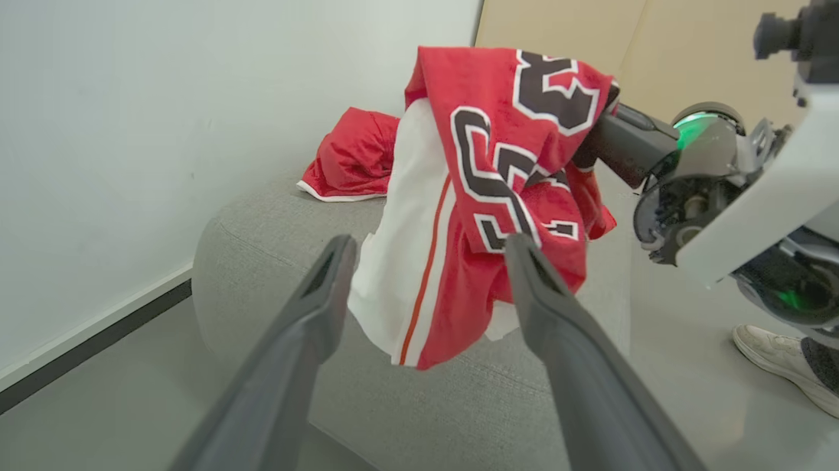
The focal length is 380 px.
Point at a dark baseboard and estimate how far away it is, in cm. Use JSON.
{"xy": [75, 356], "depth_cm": 58.0}
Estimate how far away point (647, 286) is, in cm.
98.7
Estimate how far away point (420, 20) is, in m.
1.19
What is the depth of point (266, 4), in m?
0.69
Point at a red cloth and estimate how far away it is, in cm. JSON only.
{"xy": [347, 173], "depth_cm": 48.5}
